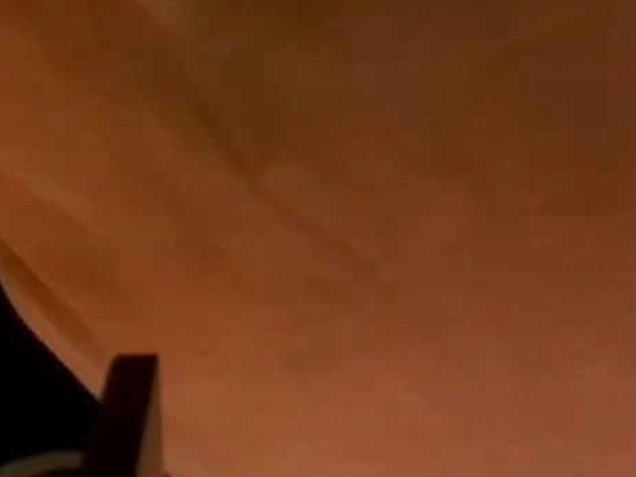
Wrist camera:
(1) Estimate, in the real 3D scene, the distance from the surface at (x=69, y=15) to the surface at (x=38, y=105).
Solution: 1.9 cm
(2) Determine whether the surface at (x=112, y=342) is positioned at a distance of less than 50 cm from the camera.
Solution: yes
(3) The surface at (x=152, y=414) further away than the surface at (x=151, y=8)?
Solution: no
